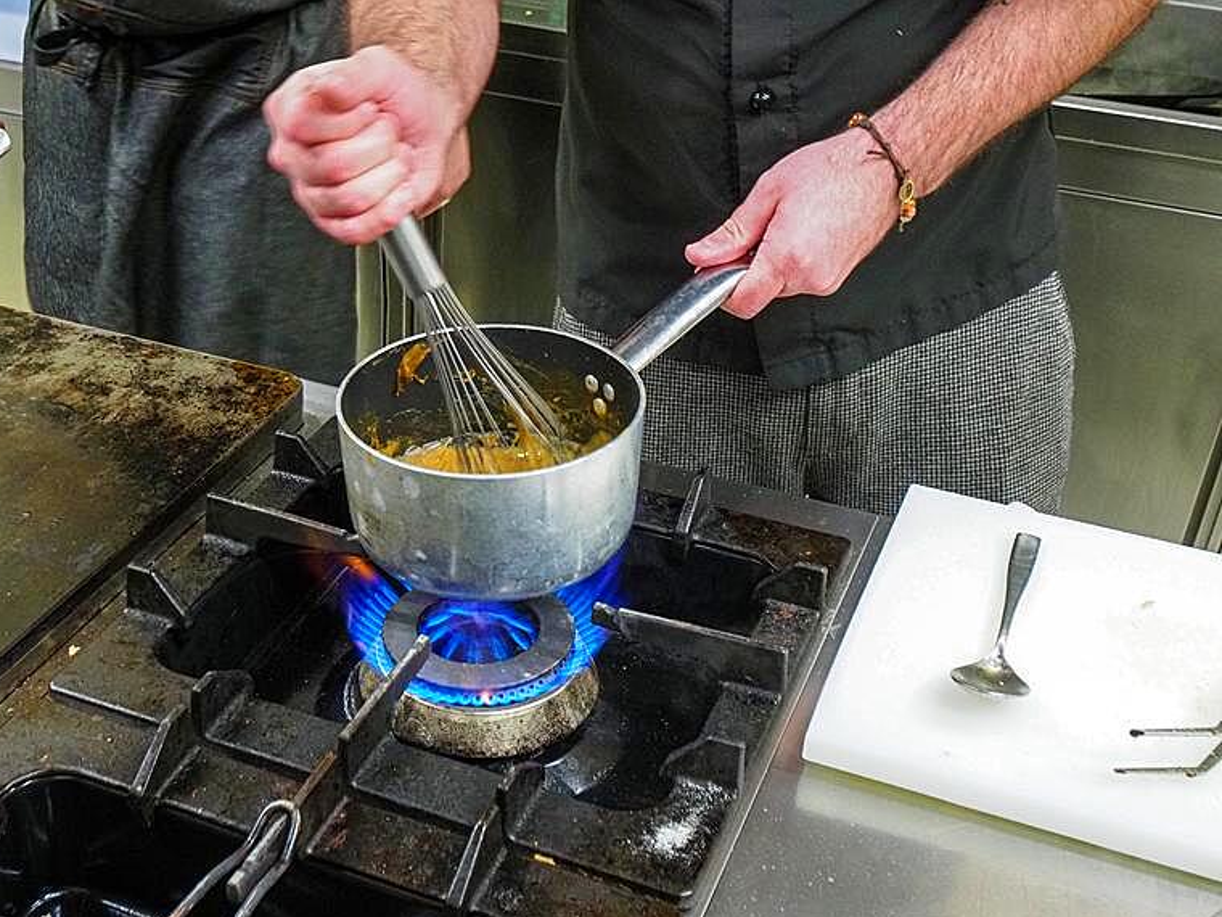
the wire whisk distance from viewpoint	4 ft
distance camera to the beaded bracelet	4 ft
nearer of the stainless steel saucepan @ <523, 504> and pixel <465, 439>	the stainless steel saucepan @ <523, 504>
